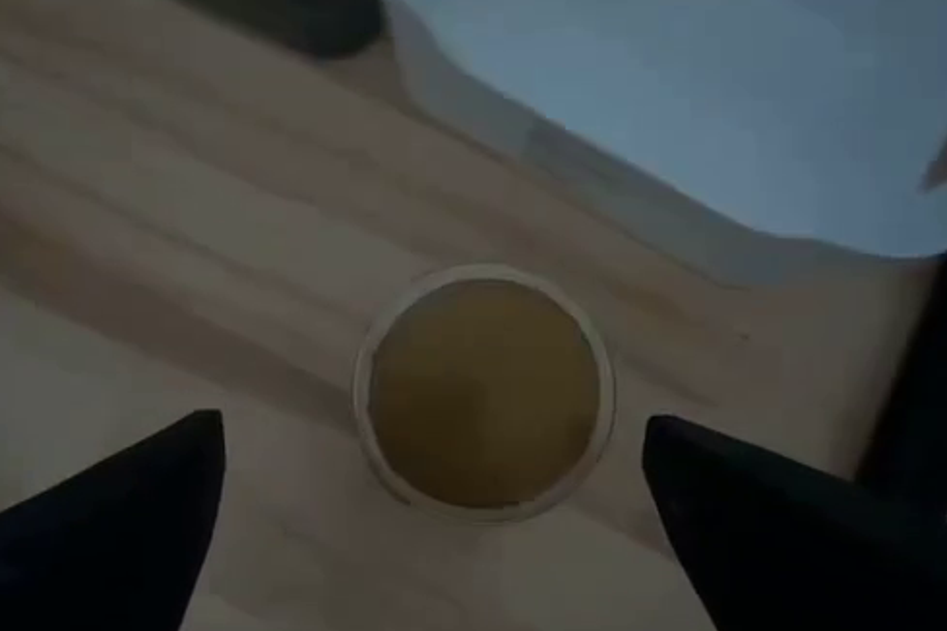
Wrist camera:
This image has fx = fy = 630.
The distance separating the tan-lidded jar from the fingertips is 0.03 meters.
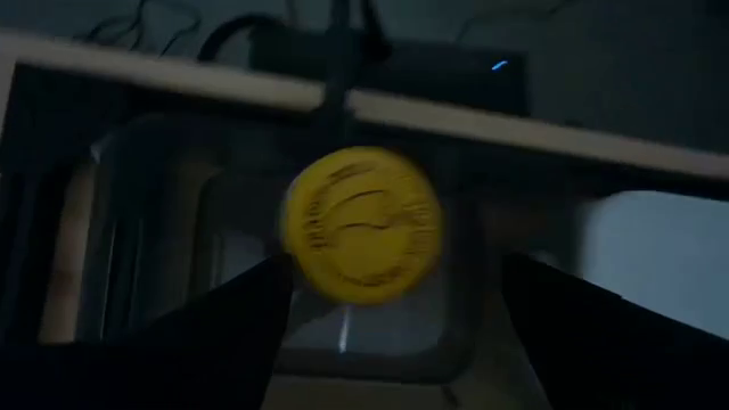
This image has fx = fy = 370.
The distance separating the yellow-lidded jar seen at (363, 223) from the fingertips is 0.02 meters.
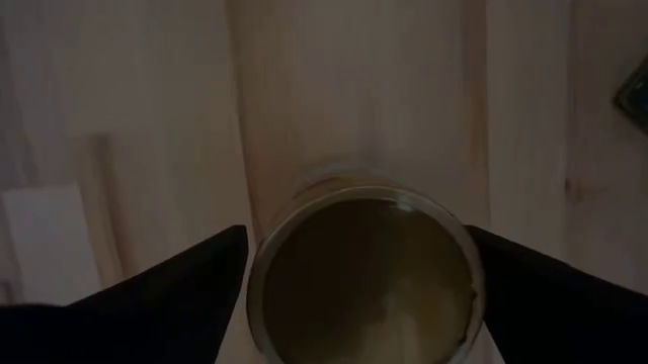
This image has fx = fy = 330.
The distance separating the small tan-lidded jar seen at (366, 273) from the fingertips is 0.02 meters.
